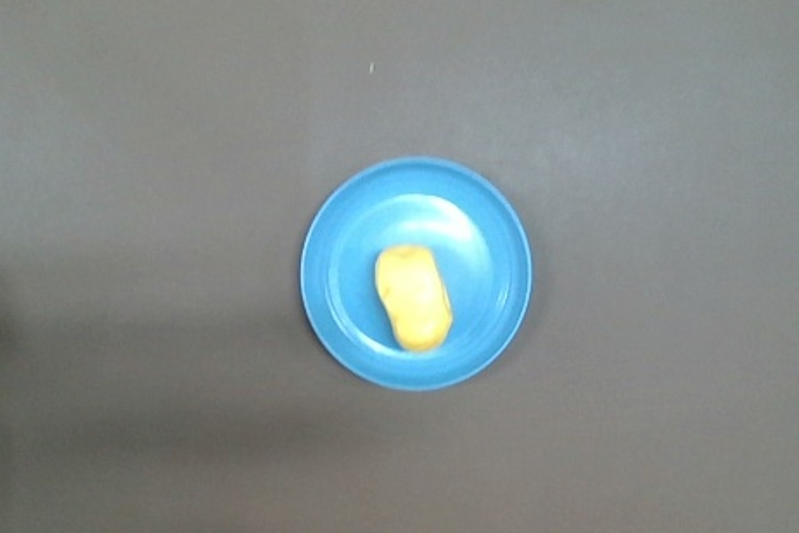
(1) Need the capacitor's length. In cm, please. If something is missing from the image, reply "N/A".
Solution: N/A
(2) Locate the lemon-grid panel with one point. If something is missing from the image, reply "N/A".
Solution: N/A
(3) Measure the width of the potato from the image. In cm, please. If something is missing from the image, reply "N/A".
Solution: 5.3
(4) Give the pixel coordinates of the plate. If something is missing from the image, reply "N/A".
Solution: (488, 269)
